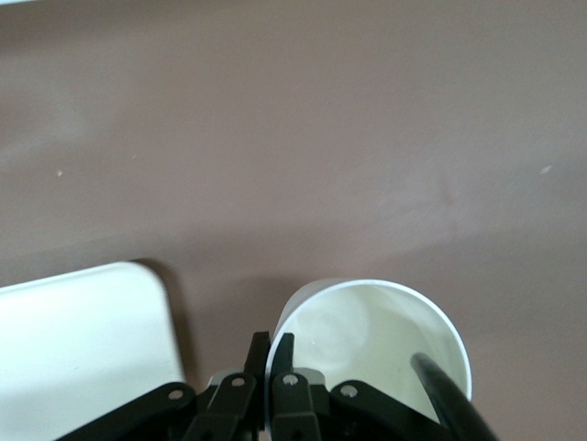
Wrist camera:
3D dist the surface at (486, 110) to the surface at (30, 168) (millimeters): 369
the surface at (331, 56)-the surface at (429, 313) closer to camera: surface at (429, 313)
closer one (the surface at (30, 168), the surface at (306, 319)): surface at (306, 319)
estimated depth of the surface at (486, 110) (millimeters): 269
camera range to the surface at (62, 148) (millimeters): 291
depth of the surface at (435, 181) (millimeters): 270
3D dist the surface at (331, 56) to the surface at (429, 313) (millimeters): 216
